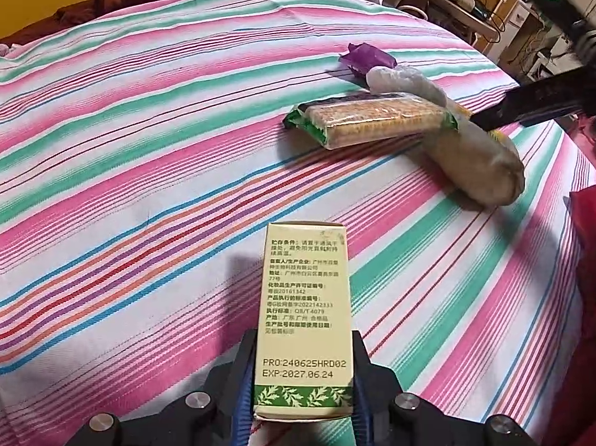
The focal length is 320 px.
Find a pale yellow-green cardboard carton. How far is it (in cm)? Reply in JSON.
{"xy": [306, 307], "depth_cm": 10.6}
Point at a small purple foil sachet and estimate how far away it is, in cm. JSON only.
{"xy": [369, 57], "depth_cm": 24.9}
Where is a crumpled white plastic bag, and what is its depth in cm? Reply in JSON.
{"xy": [398, 80], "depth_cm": 22.1}
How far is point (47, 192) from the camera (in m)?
0.13
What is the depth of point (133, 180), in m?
0.15
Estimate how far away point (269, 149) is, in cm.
19.0
